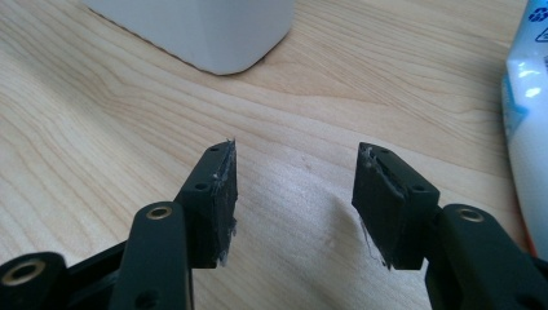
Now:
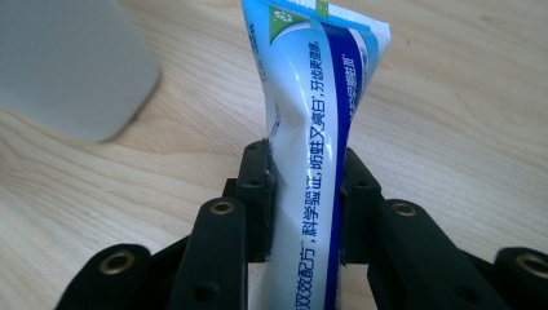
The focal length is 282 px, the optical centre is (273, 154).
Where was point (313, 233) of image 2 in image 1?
out of view
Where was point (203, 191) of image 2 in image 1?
[352, 136]
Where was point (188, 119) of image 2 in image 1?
[323, 67]
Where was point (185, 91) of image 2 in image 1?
[317, 43]
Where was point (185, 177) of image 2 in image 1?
[328, 119]
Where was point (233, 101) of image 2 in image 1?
[371, 57]
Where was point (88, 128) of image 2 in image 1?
[232, 45]
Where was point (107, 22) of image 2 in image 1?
out of view
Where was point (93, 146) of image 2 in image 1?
[213, 81]
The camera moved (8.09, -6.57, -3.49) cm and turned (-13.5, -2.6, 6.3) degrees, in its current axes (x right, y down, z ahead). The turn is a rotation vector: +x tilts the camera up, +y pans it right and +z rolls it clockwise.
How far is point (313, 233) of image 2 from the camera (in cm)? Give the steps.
In image 1: out of view, so can't triangulate
Estimated depth ≈ 7.7 cm
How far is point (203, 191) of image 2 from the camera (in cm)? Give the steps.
In image 1: (352, 136)
Lens distortion: small
With the camera's turn undone = (352, 136) rotated by (13.5, 2.6, -6.3) degrees = (364, 56)
Shift in x = 364 − 203 = 161 px
Pixels from centre = 364 − 273 = 91 px
Depth = (focal length × move right − pixels from centre × move ahead) / shift = (282 × 8.09 − 91 × (-3.49)) / 161 = (2281.38 − (-317.59)) / 161 = 2598.97 / 161 = 16.1 cm
